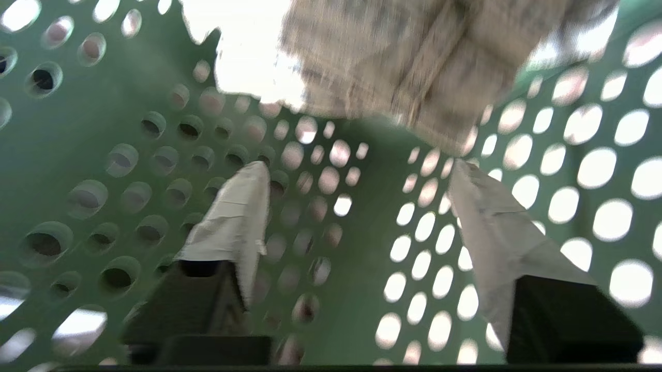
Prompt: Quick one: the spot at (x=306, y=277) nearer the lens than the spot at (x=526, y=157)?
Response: No.

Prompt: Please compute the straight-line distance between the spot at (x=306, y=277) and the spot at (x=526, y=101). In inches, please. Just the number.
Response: 7.7

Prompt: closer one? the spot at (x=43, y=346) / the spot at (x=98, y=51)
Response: spot at (x=43, y=346)

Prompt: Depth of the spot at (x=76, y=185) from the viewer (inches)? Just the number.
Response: 7.6

